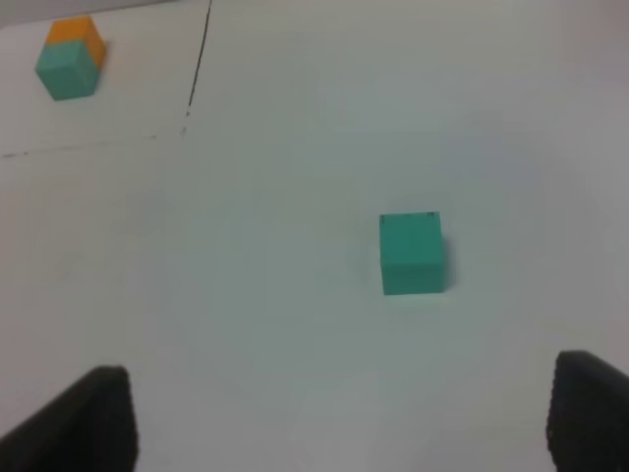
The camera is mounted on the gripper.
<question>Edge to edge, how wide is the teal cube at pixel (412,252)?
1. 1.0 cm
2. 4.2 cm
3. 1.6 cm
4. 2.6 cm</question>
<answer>2.</answer>
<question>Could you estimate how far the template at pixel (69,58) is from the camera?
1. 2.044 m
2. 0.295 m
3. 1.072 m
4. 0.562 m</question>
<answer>4.</answer>
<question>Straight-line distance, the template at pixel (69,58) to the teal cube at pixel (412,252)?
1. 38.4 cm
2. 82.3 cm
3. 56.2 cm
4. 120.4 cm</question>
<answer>1.</answer>
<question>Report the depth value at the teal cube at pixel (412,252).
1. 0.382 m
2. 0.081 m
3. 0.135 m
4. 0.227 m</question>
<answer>1.</answer>
